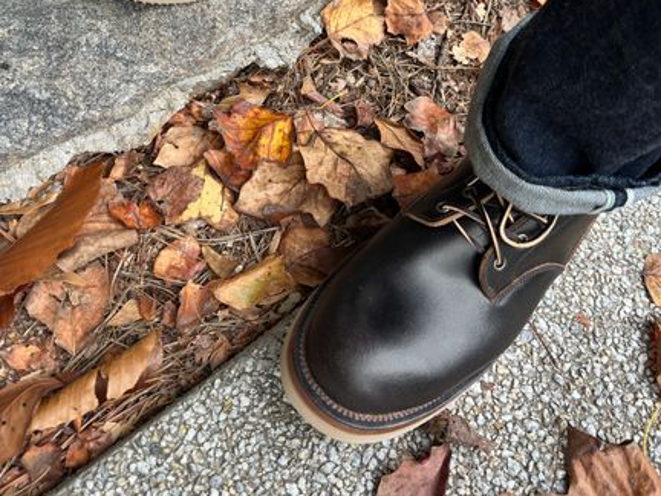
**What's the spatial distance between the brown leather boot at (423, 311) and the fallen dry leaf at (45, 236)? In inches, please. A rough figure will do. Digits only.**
11

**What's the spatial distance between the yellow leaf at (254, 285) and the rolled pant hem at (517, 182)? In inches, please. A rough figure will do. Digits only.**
9

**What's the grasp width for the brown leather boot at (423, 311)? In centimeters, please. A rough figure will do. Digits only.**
12

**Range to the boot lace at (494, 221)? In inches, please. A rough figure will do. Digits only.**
33

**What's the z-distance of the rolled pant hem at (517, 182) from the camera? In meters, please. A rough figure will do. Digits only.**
0.77

